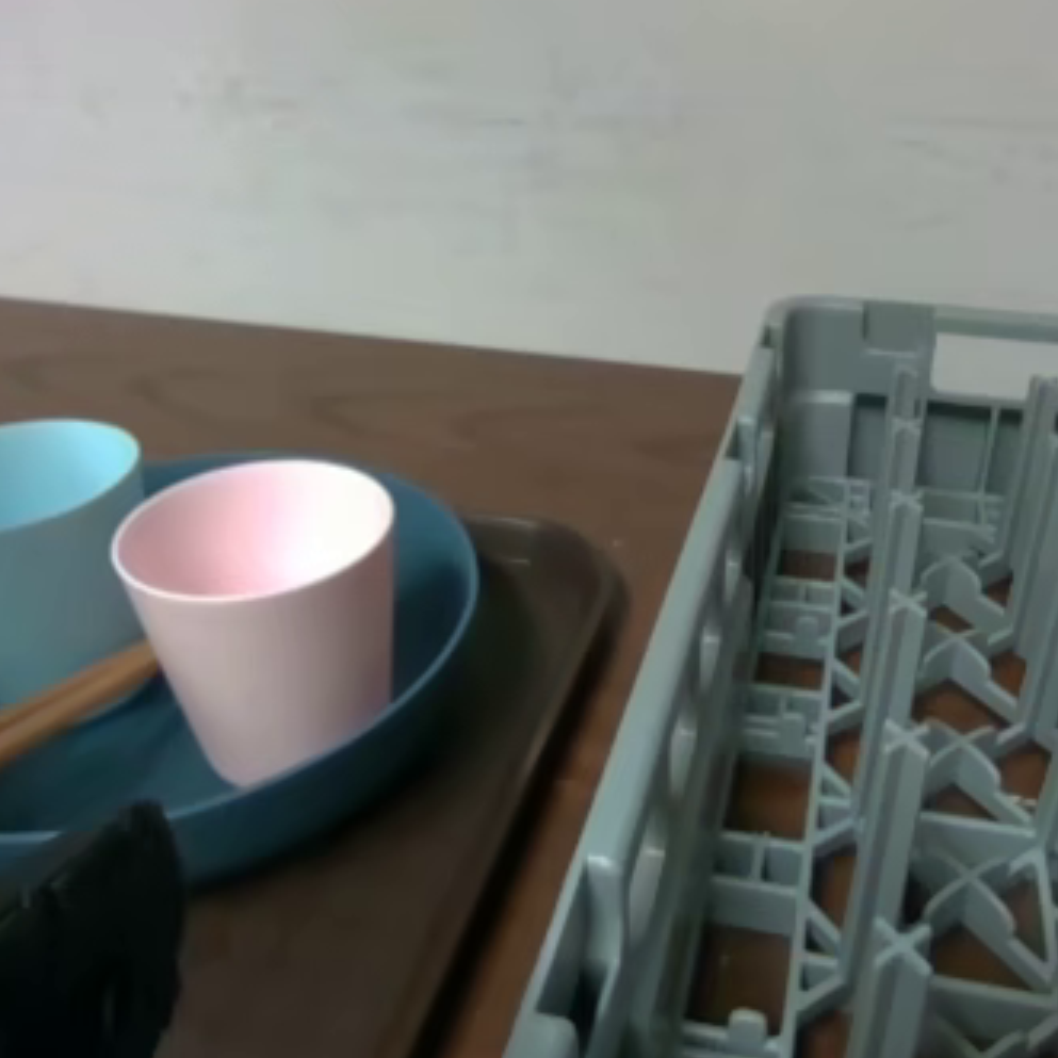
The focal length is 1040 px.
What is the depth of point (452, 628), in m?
0.353
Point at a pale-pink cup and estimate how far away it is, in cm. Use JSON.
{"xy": [257, 548], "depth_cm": 32.5}
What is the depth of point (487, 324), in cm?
64.9
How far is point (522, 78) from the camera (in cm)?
57.5
